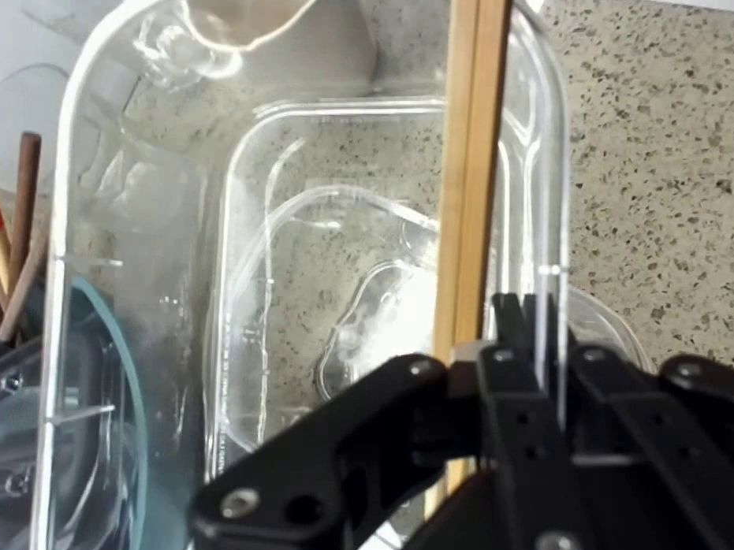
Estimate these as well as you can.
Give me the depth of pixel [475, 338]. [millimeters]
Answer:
144 mm.
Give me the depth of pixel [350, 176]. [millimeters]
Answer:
365 mm.
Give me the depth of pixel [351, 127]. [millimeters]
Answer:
374 mm.
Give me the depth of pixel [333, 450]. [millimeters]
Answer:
97 mm.
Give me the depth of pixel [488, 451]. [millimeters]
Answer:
94 mm.
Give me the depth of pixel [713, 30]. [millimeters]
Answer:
296 mm.
